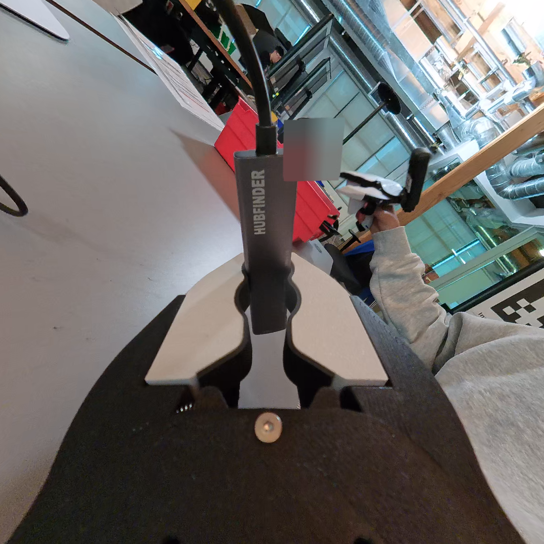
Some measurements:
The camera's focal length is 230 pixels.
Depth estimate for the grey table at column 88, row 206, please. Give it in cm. 16.5 cm.
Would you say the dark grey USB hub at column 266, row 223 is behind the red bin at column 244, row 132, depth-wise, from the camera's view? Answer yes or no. No.
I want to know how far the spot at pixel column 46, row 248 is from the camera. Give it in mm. 128 mm.
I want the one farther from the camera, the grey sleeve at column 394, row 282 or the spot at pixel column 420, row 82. The spot at pixel column 420, row 82.
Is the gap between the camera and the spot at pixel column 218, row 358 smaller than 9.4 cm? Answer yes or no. Yes.
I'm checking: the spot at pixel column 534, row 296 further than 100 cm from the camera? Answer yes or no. No.
